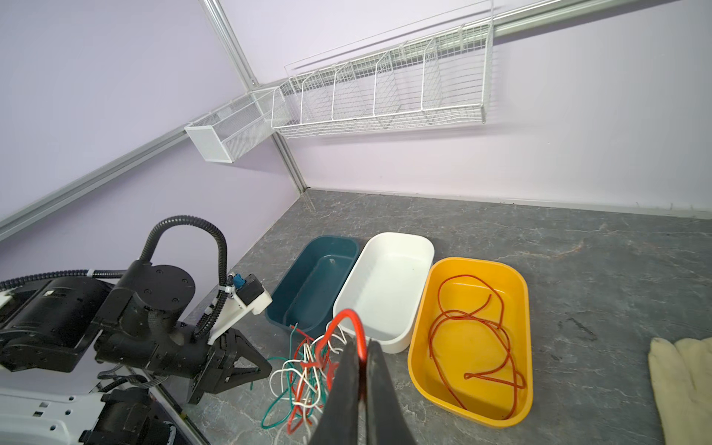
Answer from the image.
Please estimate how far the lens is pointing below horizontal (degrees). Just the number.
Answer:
37
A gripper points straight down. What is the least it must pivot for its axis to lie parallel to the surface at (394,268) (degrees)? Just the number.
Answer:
87
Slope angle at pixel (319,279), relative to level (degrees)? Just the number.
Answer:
2
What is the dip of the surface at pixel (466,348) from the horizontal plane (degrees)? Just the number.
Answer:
1
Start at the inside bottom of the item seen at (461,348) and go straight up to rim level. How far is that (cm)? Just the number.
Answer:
6.2
